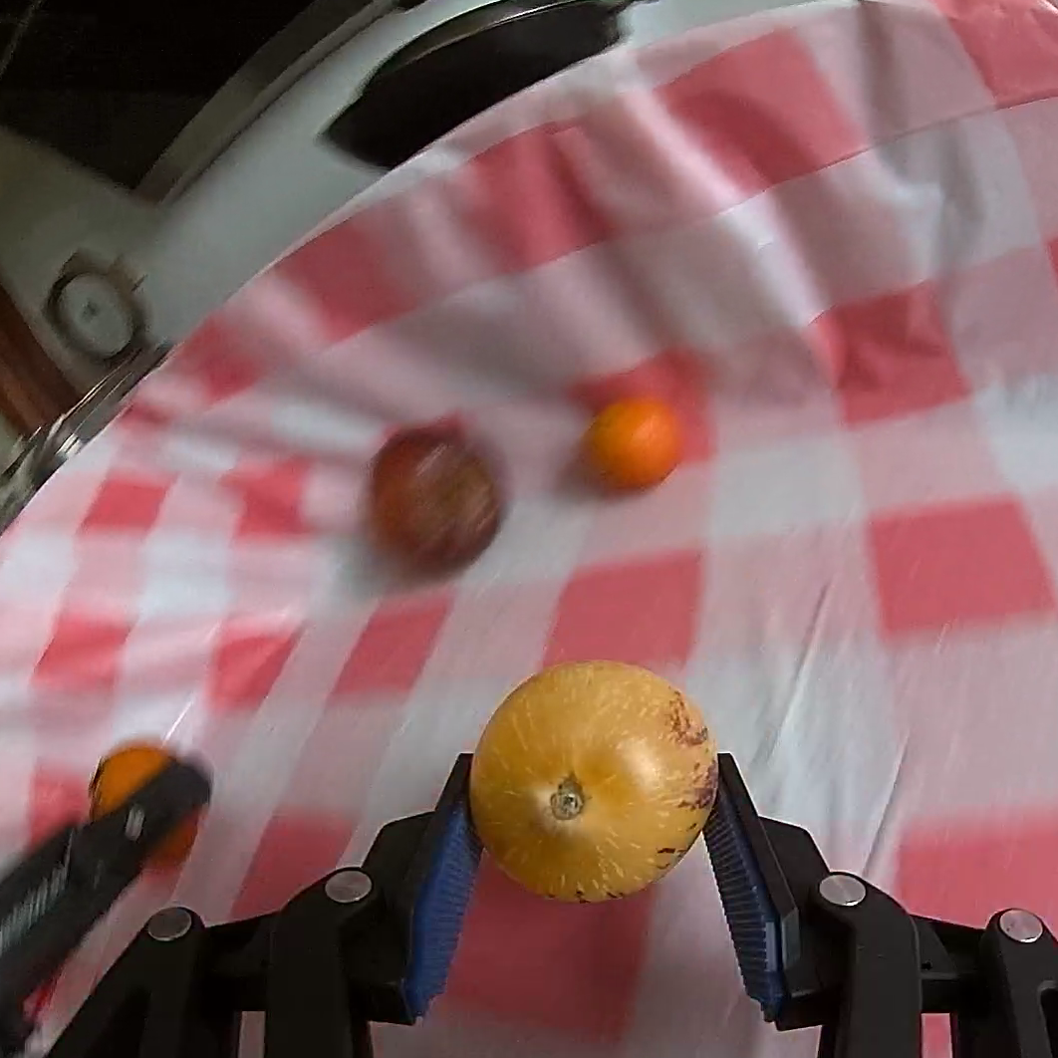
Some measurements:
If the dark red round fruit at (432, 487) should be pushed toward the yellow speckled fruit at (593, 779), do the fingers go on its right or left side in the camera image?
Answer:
Left.
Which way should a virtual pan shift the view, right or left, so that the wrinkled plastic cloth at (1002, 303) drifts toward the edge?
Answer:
Left.
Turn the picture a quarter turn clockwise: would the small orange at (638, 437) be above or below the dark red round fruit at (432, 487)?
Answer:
Below.
